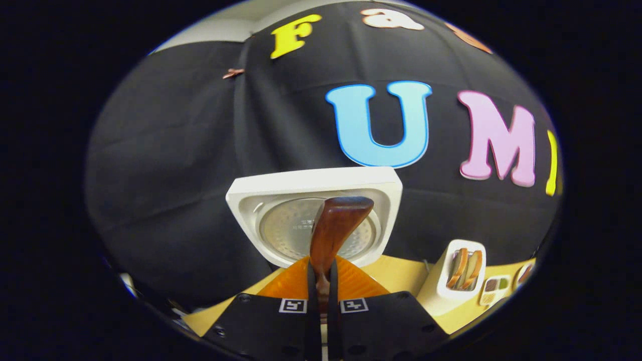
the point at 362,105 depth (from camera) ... 0.476 m
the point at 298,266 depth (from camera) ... 0.112 m
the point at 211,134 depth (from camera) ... 0.696 m
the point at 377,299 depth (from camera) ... 0.061 m
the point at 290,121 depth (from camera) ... 0.653 m
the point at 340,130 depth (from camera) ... 0.543 m
